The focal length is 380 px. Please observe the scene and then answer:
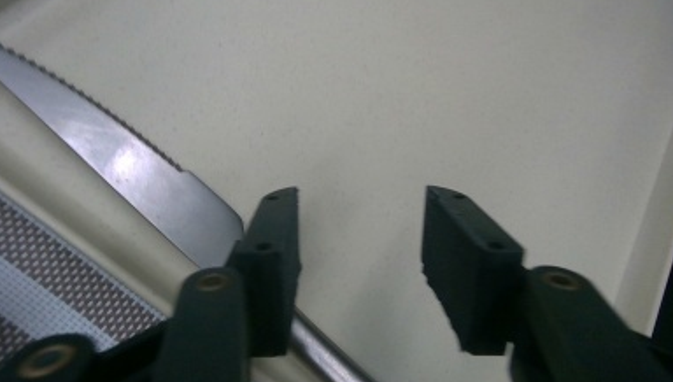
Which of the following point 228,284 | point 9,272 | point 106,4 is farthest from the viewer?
point 106,4

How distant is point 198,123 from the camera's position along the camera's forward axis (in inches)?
5.29

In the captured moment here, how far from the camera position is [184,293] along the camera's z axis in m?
0.063

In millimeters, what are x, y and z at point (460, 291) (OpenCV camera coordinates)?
(26, 21, 79)

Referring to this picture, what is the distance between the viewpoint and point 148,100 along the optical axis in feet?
0.427

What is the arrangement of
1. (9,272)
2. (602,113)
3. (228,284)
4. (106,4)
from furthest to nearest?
(602,113)
(106,4)
(9,272)
(228,284)

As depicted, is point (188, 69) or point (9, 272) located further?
point (188, 69)

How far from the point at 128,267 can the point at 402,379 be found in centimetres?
10.0

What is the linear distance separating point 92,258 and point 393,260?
0.101 metres

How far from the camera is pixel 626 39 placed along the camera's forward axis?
0.774 ft

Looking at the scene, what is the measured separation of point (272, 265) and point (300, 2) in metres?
0.132

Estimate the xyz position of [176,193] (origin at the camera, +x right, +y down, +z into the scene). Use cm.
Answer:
(-5.3, 0.1, 12.4)

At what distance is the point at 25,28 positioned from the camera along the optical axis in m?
0.122

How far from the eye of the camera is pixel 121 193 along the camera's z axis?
119mm

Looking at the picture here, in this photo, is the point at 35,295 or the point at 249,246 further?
the point at 35,295

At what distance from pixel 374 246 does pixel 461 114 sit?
0.078 m

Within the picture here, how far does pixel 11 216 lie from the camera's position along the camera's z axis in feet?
0.362

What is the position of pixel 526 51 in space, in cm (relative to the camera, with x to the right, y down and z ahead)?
(10.1, -7.4, 20.3)

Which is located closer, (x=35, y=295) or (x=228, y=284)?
(x=228, y=284)

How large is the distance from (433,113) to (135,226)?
0.129 meters

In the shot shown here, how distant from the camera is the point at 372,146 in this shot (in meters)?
0.157

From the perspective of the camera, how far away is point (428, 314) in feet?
0.482

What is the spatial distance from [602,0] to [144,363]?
30.2 cm
